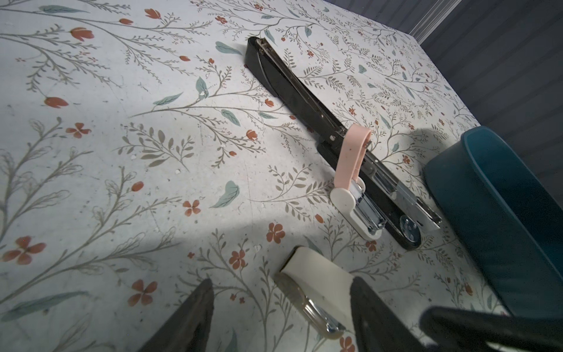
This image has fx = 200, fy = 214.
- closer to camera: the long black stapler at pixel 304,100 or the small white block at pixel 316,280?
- The small white block, I think.
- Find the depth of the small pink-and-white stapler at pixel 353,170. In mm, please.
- Approximately 171 millimeters.
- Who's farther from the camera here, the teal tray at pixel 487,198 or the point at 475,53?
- The point at 475,53 is further away.
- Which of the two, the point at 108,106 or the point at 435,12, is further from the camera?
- The farther one is the point at 435,12.
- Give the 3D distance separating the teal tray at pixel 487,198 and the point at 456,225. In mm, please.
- Straight line: 53 millimeters.
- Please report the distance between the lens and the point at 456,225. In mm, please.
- 262 millimeters.
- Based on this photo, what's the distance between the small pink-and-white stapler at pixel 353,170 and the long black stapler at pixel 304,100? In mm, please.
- roughly 95 millimeters
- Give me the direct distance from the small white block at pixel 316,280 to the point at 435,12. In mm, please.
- Estimated: 864 millimeters.
